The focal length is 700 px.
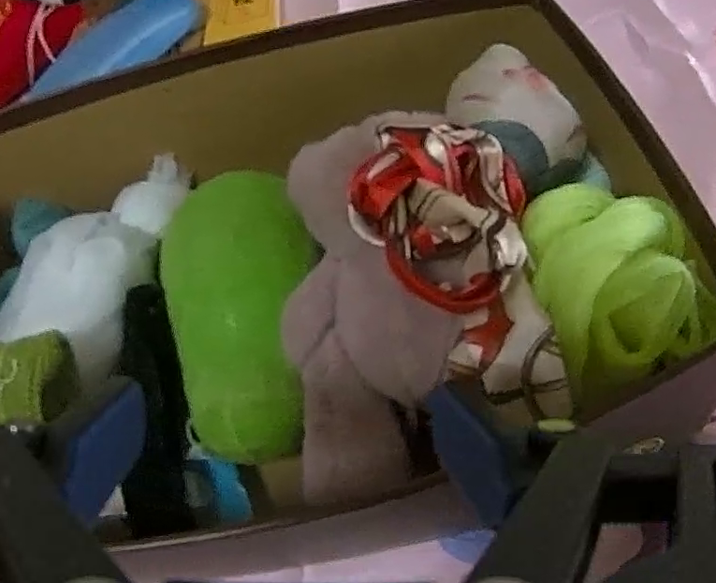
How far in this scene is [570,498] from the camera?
83 millimetres

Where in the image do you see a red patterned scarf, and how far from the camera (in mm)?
(448,229), 220 mm

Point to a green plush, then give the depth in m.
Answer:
(233, 294), 0.281 m

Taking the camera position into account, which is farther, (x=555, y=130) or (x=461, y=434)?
(x=555, y=130)

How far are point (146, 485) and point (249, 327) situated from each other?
2.98 inches

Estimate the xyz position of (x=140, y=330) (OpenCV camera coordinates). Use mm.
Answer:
(-95, 18, 297)

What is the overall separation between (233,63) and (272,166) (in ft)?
0.216

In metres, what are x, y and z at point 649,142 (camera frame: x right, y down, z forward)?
(0.108, -0.053, 0.238)

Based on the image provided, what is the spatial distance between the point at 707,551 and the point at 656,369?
148 mm

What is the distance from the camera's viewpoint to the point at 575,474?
89 millimetres

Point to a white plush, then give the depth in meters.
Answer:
(83, 276), 0.301 meters

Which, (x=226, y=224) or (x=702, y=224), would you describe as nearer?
(x=702, y=224)

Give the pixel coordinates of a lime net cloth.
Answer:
[626, 294]

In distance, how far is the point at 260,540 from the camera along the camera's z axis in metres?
0.193

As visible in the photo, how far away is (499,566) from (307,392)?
194 mm

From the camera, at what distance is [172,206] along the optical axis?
1.101 feet

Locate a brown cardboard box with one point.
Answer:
(616, 119)

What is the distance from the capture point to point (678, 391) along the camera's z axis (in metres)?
0.191

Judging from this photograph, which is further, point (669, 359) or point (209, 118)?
point (209, 118)

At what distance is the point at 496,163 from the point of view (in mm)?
239

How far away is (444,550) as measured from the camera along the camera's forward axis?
26.9 centimetres

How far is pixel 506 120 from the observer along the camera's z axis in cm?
24.9
